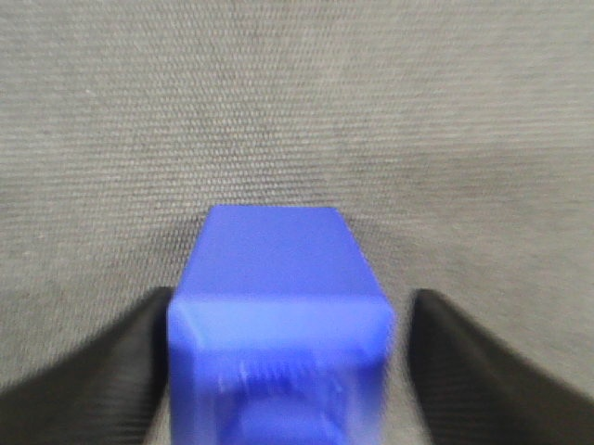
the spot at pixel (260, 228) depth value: 0.139 m
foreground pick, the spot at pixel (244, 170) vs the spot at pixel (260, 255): the spot at pixel (260, 255)
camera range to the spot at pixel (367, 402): 0.103 m
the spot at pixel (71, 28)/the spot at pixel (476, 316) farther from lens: the spot at pixel (476, 316)
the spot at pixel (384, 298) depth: 0.100 m
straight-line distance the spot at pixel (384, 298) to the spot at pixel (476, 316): 0.100 m
